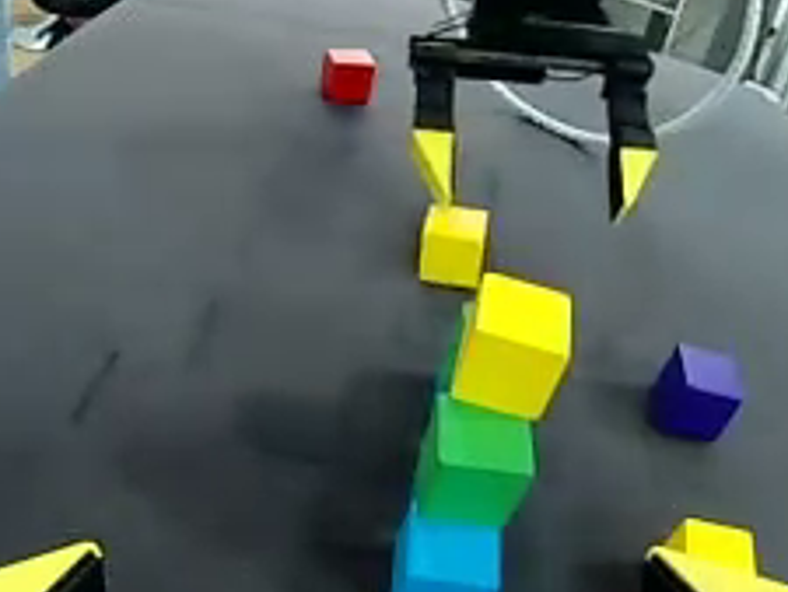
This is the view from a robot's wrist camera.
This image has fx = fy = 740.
How wide do my fingers need to spread to hold the green cube at 471,481, in cm? Number only. -> 3
Please tell me whether the purple cube at 698,387 or the green cube at 471,481 is farther from the camera. -> purple cube
